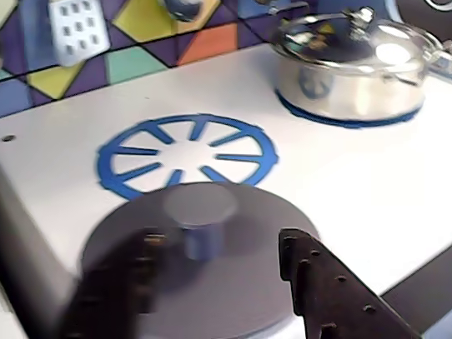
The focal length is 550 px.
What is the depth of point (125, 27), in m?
0.379
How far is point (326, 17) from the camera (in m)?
0.369
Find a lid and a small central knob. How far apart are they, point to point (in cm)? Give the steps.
Lid: at (350, 42), depth ≈ 33.0 cm
Small central knob: at (200, 207), depth ≈ 20.4 cm
Offset across the image ≈ 11.8 cm
Depth offset = 33.0 - 20.4 = 12.6 cm
Straight-line distance = √(offset across the image² + depth offset²) = √(11.8² + 12.6²) = 17.3 cm
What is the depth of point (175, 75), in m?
0.399
